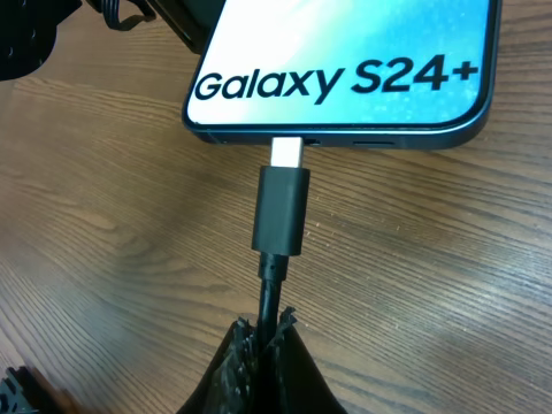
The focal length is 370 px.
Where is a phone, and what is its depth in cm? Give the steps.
Position in the image: (336, 73)
Edge pixels: (196, 74), (493, 74)
Apparent size = 493 − 196 = 297 px
Actual size ≈ 7.4 cm
Distance from the camera = focal length × actual size ÷ apparent size = 370 × 7.4 ÷ 297 = 9.2 cm
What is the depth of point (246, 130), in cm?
9.2
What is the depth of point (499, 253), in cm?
24.1
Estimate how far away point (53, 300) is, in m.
0.466
